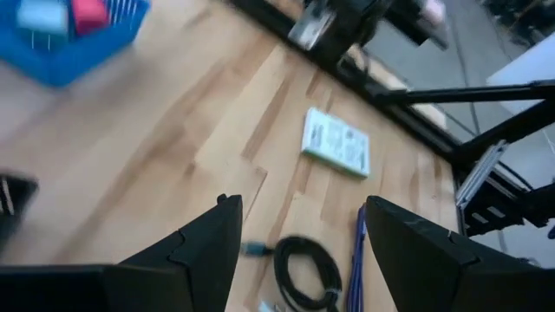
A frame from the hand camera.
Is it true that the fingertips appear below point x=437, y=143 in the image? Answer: Yes.
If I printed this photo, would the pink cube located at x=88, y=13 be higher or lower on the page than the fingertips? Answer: Higher.
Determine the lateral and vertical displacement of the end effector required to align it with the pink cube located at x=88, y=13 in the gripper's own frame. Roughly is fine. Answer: 23 cm left; 10 cm up.
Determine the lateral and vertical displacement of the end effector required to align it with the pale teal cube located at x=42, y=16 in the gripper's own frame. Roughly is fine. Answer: 26 cm left; 10 cm up.
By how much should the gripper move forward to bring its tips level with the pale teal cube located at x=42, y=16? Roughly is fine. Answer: About 22 cm.
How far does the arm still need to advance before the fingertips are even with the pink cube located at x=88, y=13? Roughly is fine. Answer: About 25 cm.
